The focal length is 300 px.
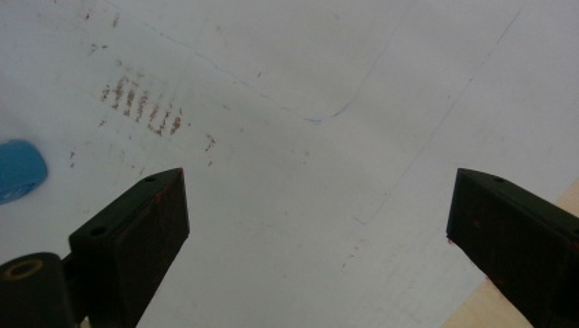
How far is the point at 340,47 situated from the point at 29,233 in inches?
11.83

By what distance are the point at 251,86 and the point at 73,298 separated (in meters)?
0.18

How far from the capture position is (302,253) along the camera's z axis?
24.3 centimetres

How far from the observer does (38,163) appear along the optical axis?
0.764 ft

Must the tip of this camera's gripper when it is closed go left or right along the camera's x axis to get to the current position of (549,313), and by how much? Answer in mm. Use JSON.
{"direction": "right", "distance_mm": 45}

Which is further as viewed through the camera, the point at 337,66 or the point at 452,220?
the point at 337,66

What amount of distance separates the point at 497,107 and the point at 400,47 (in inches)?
3.17

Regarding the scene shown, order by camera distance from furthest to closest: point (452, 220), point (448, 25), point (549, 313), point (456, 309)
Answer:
point (456, 309)
point (448, 25)
point (452, 220)
point (549, 313)

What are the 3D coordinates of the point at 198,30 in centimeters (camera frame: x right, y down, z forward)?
(-6.3, -9.3, 20.7)

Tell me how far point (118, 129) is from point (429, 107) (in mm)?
232

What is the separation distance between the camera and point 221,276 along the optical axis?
0.25 meters

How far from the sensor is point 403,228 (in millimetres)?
232

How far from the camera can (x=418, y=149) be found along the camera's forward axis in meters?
0.22

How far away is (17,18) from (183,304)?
0.26 metres

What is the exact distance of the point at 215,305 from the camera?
0.854 ft

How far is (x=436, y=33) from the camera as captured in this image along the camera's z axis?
197 mm

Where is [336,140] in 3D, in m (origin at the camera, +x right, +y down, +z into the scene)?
(0.035, -0.017, 0.219)

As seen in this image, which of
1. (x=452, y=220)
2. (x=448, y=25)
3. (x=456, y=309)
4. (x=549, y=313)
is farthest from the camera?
(x=456, y=309)

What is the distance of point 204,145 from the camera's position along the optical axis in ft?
0.74

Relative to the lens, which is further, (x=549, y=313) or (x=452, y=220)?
(x=452, y=220)

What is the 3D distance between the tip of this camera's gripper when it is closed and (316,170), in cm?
11.4

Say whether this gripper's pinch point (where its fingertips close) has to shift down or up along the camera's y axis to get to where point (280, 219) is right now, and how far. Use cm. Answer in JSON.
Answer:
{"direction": "down", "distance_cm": 3.8}

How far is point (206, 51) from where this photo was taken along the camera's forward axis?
0.21 metres

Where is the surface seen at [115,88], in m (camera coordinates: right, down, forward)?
(-0.130, -0.057, 0.221)

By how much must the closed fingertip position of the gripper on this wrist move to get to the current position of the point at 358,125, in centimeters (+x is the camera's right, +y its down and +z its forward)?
(4.1, -3.5, 10.3)

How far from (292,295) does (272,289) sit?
18 millimetres
